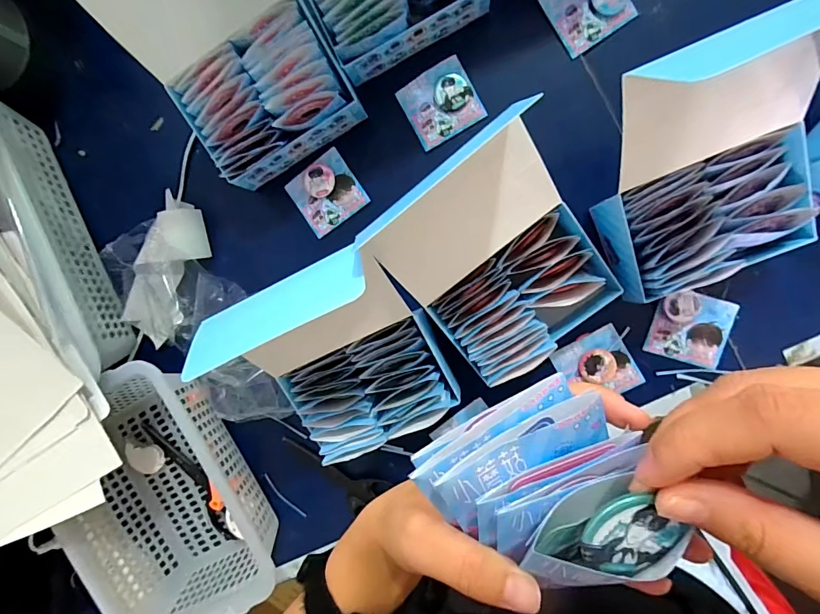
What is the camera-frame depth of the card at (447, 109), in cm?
41.6
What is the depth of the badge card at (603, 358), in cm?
42.1
